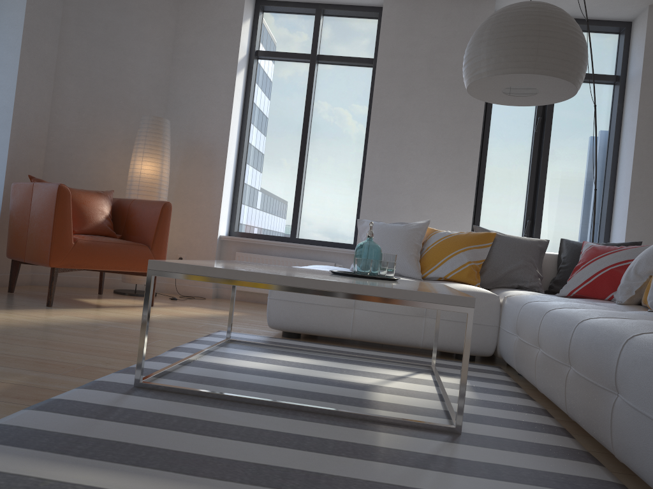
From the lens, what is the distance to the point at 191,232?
5323 millimetres

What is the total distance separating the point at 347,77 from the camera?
5.67 meters

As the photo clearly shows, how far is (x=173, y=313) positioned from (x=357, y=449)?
269 centimetres

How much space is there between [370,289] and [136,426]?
31.5 inches

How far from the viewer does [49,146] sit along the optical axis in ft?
15.7

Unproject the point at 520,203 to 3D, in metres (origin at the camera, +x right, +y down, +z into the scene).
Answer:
(1.86, -0.40, 5.45)

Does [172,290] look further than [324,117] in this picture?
No

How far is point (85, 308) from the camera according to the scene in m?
3.73

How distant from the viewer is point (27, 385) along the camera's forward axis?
1.83m

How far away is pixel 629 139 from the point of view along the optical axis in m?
5.03

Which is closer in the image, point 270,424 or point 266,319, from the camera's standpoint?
point 270,424

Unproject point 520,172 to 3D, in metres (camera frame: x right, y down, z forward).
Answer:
(1.87, -0.69, 5.45)

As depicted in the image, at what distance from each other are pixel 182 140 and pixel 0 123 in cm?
153

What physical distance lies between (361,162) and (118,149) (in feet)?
7.54

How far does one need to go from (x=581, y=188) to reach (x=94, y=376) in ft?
15.7

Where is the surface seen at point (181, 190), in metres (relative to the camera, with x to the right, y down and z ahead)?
(-1.37, -0.52, 5.35)

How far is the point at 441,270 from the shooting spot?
3.81 metres

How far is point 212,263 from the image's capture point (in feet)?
7.28

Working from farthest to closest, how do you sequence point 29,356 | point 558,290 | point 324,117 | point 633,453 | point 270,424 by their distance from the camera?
1. point 324,117
2. point 558,290
3. point 29,356
4. point 270,424
5. point 633,453

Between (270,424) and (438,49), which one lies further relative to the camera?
(438,49)

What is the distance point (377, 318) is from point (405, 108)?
253 cm

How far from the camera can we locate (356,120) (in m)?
5.65

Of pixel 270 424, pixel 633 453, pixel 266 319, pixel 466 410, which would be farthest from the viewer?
pixel 266 319
